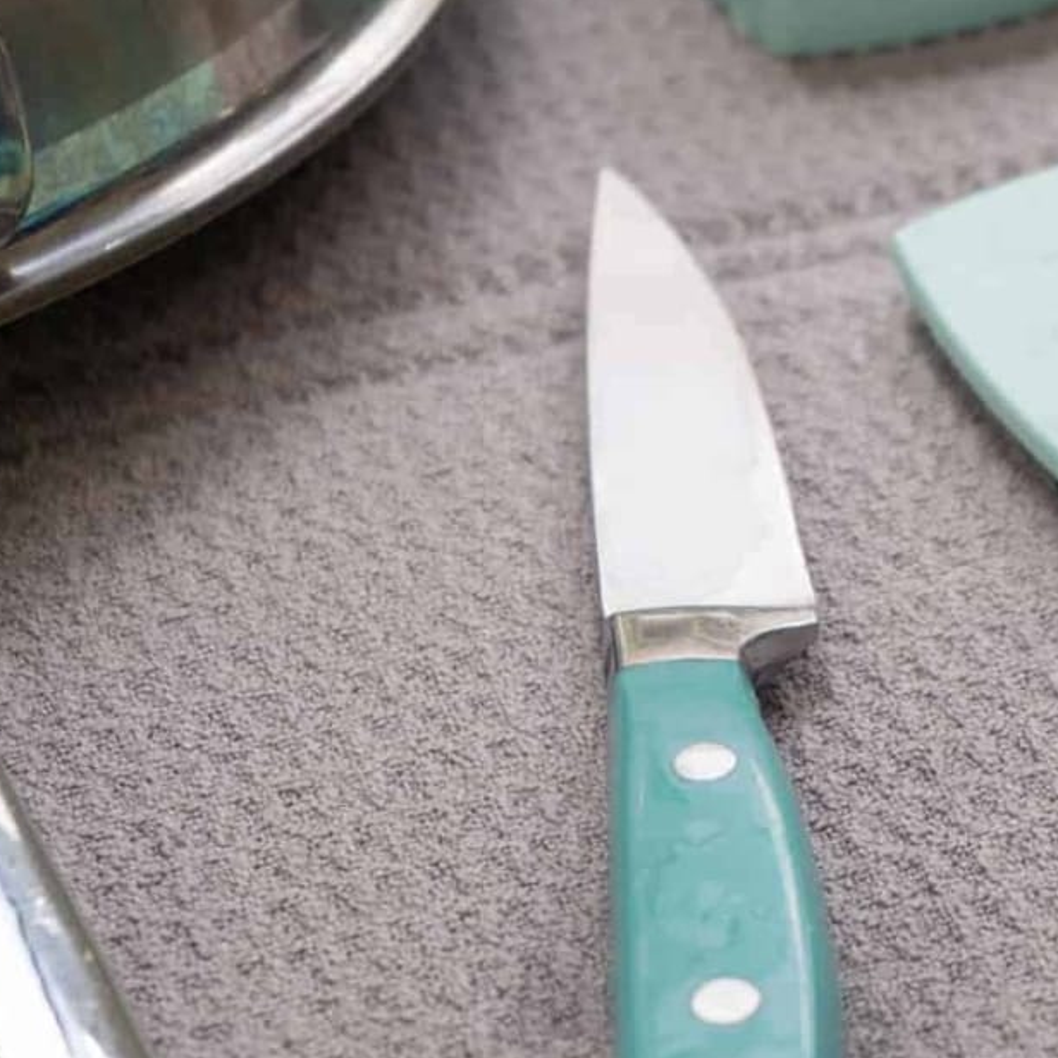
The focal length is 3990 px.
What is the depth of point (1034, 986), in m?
0.434
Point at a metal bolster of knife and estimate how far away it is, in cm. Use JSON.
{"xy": [711, 635], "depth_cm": 45.8}
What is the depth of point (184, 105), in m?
0.489
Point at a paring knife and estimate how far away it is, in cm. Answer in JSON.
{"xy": [713, 914], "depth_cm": 41.7}
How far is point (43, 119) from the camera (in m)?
0.475
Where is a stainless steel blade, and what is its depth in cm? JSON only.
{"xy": [680, 434], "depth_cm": 48.6}
